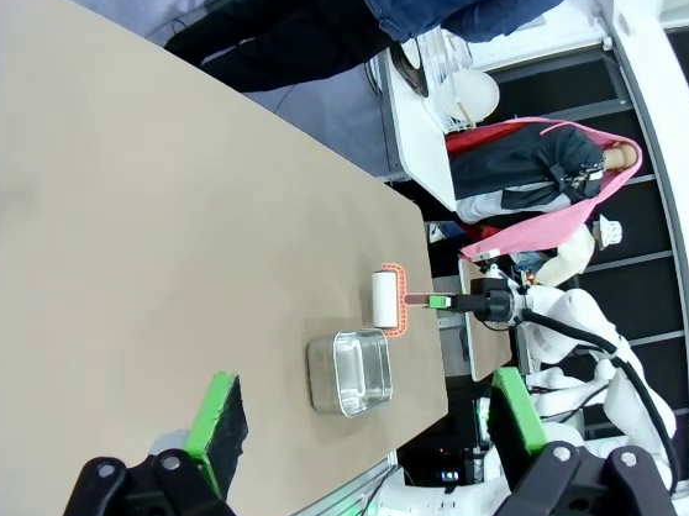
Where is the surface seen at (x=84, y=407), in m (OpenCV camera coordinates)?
(-0.227, 0.130, 0.331)

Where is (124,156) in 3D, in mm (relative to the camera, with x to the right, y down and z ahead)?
(-230, -105, 420)

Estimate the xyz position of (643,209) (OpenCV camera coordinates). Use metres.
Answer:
(3.162, -0.518, 3.997)

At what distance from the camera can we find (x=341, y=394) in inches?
25.81

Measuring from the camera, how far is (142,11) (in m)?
1.46

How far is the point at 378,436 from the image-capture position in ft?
2.58

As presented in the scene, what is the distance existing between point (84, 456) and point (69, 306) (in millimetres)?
131

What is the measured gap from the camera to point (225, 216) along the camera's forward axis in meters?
0.55

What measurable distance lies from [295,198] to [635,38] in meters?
5.16

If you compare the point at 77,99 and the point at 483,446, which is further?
the point at 483,446

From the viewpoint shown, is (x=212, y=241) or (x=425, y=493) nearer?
(x=212, y=241)

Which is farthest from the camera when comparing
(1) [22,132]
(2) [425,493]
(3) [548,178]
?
(3) [548,178]

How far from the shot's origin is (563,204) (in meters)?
1.87

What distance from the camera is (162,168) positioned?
0.47 m

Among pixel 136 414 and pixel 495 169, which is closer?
pixel 136 414

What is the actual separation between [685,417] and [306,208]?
4876 millimetres

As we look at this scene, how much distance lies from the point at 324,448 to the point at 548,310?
0.51m

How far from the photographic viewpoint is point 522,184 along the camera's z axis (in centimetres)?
190.1

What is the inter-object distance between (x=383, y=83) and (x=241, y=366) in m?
1.08

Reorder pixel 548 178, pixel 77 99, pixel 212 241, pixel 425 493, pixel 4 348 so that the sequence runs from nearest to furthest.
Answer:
pixel 4 348 → pixel 77 99 → pixel 212 241 → pixel 425 493 → pixel 548 178

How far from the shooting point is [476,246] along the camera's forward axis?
207.1 centimetres

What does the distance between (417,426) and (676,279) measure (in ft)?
14.19

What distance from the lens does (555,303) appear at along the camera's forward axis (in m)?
0.81
